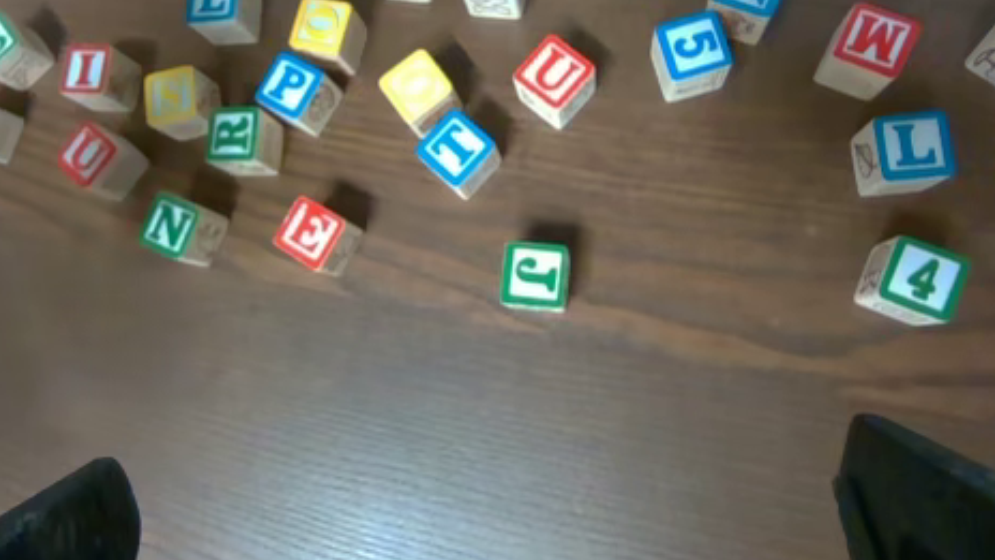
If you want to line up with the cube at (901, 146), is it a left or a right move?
right
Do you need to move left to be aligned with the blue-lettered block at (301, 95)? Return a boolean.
true
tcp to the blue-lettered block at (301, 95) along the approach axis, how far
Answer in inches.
11.6 inches
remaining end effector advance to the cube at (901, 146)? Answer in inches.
8.9 inches
